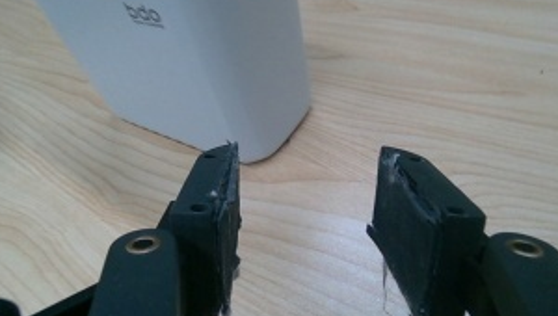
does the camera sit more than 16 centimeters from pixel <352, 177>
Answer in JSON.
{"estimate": true}
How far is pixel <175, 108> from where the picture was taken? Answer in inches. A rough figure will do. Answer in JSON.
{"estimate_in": 9}
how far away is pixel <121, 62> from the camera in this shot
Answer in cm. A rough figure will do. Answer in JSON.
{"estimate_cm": 22}
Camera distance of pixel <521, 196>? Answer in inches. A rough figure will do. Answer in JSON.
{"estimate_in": 7}
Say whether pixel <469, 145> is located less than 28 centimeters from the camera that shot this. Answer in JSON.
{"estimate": true}
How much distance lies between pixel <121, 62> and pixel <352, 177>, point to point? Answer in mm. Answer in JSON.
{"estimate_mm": 137}
